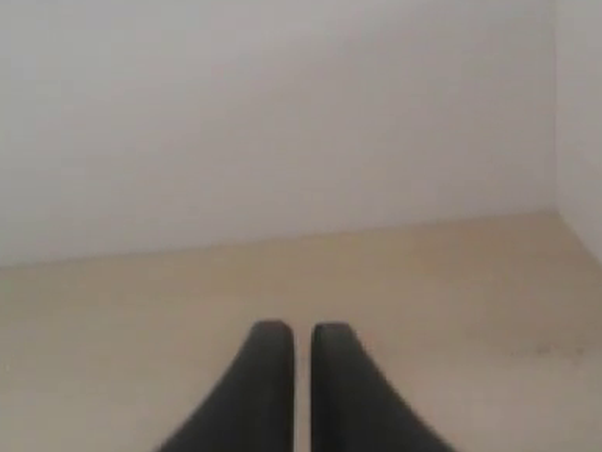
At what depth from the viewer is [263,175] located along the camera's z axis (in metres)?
0.629

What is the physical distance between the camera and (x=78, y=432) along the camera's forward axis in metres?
0.446

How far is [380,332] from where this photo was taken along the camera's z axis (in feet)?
1.650

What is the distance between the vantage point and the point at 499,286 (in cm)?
53.9

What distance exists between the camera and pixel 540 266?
1.828 ft

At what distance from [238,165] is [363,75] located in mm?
124

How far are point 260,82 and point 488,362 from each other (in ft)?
0.907

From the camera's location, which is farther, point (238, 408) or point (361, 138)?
point (361, 138)

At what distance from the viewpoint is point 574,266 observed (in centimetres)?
55.1

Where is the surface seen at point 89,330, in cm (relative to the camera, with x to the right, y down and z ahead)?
(-14.8, 7.3, 54.8)

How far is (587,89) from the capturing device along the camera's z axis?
53.9 centimetres

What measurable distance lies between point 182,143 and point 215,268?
0.341 feet

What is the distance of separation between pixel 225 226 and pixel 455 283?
20.4 cm

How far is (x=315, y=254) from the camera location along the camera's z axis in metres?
0.619

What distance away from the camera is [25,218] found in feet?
2.115

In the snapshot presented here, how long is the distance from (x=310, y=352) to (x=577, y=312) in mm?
436

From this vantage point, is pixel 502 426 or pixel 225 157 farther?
pixel 225 157

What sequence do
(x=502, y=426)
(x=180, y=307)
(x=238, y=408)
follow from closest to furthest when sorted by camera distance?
(x=238, y=408)
(x=502, y=426)
(x=180, y=307)

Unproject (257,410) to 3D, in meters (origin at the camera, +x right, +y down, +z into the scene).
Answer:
(-0.005, 0.020, 0.086)

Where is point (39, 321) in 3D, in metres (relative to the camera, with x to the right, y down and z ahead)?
(-0.191, 0.070, 0.571)

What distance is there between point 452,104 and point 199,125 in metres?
0.202

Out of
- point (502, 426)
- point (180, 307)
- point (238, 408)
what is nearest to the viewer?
point (238, 408)

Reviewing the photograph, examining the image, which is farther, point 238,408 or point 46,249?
point 46,249
